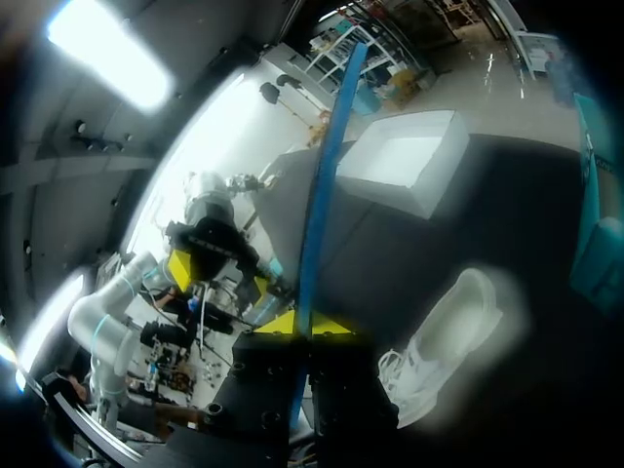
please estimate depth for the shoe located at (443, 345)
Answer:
about 20cm
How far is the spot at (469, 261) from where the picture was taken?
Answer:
about 28cm
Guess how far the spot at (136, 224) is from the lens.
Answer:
about 346cm
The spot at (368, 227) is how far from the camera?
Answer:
about 55cm
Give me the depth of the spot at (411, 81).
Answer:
about 214cm
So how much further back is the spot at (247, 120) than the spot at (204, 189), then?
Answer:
about 349cm
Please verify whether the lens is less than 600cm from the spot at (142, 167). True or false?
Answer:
true
